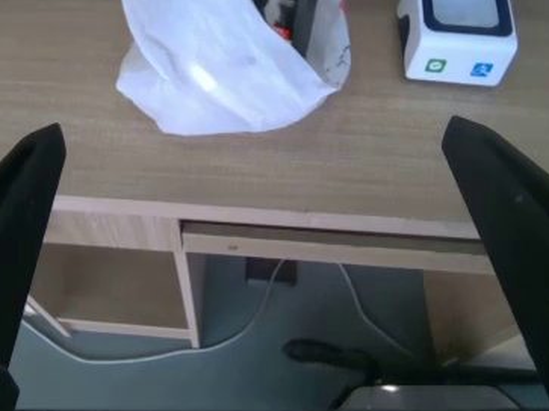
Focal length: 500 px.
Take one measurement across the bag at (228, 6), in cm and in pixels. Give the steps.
Actual span ≈ 21.4 cm
Edges: (123, 6), (342, 6)
Span in the image = 342 − 123 = 219 px
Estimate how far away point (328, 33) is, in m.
0.485
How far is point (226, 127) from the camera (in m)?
0.441
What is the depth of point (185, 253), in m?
0.599
